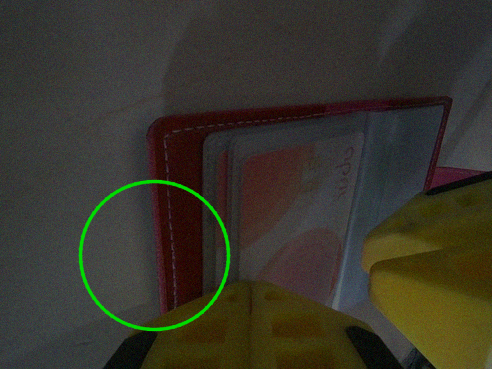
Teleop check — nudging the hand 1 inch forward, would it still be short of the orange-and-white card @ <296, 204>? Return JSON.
{"result": false}
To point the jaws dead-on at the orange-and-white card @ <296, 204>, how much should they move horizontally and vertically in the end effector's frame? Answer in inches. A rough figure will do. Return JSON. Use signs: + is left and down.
{"left_in": -1, "down_in": -1}
